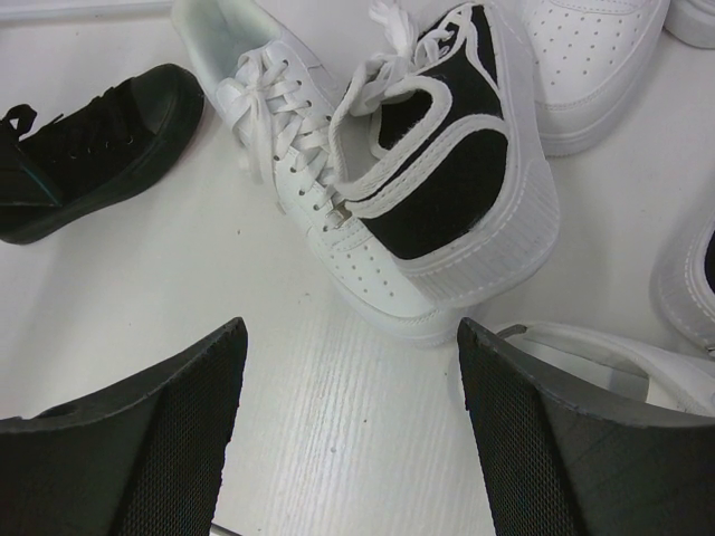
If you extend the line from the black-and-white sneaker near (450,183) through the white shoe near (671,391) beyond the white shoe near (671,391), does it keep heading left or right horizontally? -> right
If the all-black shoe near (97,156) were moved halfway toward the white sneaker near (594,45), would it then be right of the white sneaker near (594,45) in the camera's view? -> no
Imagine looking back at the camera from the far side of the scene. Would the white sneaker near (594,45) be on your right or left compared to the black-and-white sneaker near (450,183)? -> left
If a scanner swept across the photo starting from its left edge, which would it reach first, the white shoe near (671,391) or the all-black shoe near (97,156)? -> the all-black shoe
